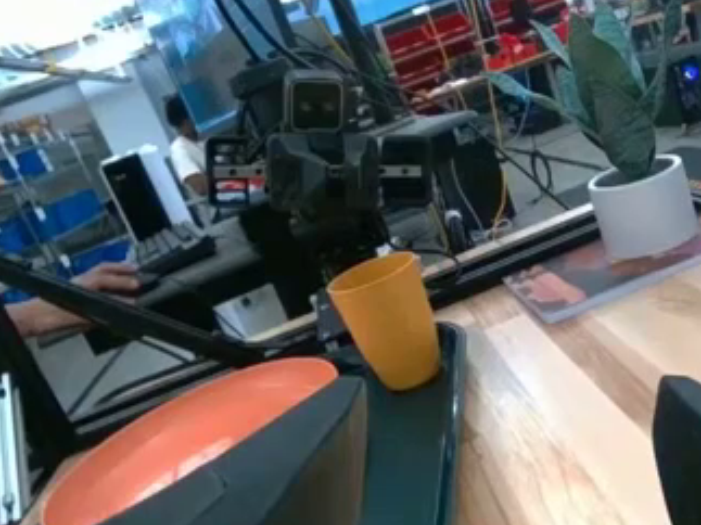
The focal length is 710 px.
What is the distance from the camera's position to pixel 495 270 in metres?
0.78

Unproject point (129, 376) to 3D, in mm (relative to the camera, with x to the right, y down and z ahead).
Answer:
(-298, 157, 1007)

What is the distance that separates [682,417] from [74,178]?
4702mm

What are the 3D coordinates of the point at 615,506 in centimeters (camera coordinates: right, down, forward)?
(14.4, 13.3, 36.1)

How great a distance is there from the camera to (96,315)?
766mm

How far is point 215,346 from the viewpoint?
775mm

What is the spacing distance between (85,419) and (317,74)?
47.4cm

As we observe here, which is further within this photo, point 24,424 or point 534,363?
point 24,424

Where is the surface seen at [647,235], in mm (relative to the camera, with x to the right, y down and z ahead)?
(294, -27, 664)

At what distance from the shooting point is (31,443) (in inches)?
30.33

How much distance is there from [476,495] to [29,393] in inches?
20.89

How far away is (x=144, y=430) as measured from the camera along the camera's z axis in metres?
0.68

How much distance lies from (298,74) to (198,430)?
33.2 centimetres

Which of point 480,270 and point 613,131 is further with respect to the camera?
point 480,270

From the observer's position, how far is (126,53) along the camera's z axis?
4.50 metres

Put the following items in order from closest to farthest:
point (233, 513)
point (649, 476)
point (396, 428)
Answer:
point (233, 513) → point (649, 476) → point (396, 428)

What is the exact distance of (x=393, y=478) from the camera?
47.5cm

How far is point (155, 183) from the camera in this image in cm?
200.5

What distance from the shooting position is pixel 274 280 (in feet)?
4.02

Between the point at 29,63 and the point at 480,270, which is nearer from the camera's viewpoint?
the point at 480,270

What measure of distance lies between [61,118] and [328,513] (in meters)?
4.76

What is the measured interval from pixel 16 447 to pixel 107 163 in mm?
1347

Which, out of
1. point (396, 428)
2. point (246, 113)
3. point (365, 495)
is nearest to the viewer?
point (365, 495)
